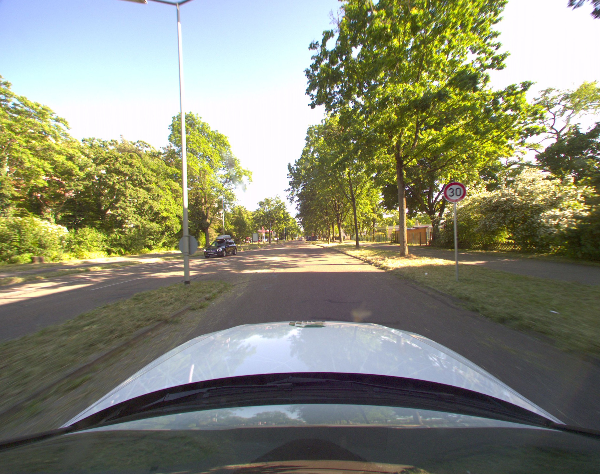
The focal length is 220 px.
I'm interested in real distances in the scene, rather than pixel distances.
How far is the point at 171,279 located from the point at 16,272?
1243 centimetres

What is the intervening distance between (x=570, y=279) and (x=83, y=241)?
31.6 meters

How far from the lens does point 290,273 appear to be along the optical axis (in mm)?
9292

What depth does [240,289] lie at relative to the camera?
22.1 ft

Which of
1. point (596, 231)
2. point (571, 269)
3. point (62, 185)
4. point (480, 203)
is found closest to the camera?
point (571, 269)

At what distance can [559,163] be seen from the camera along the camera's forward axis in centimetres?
2115

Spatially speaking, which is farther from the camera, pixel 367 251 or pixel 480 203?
pixel 367 251

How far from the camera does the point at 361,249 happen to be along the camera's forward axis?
21.6 m

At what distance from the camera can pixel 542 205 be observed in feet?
37.6

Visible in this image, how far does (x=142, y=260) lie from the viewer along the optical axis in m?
18.6

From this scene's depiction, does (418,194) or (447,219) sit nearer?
(447,219)

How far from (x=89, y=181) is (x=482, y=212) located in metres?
39.5

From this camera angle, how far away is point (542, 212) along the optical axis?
11.3m

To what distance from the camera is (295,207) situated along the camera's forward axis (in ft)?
124

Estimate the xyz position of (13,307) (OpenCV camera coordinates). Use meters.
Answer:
(-7.35, 1.81, 5.68)

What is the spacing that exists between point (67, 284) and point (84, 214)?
2507 cm

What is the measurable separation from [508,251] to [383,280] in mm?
11971

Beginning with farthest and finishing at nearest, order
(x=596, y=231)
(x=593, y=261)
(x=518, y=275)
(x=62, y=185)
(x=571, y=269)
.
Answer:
(x=62, y=185) > (x=593, y=261) > (x=596, y=231) > (x=571, y=269) > (x=518, y=275)

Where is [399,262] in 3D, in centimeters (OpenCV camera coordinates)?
(457, 125, 1079)

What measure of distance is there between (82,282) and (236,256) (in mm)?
11907

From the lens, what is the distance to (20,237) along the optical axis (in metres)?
18.7

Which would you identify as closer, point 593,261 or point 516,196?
point 593,261

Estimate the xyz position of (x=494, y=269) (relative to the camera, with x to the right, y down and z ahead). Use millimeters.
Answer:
(6773, 1181, 8005)
